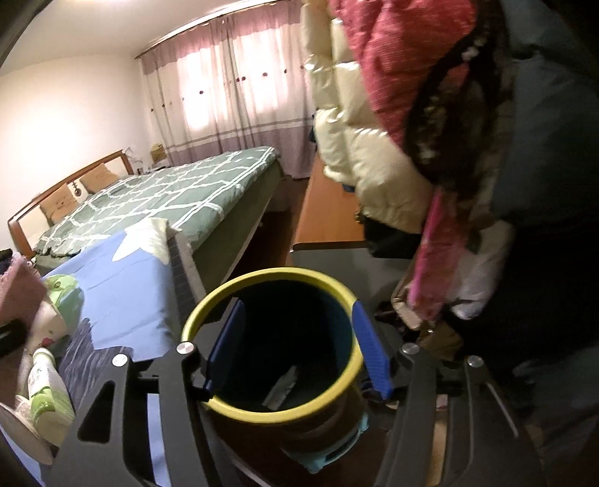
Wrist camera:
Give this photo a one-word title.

Bedroom

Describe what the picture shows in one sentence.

A gripper is held over a dark bin with a yellow rim in a room with a bed, a curtained window and hanging coats.

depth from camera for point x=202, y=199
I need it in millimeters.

Close to 1065 mm.

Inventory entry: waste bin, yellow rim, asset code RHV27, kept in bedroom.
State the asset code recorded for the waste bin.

The asset code recorded for the waste bin is RHV27.

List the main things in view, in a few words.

Bed, curtains, bin, hanging clothes, bottle, gripper

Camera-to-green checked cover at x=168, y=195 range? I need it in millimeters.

The green checked cover at x=168, y=195 sits about 1324 mm away.

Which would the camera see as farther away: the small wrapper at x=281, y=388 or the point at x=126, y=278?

Looks like the small wrapper.

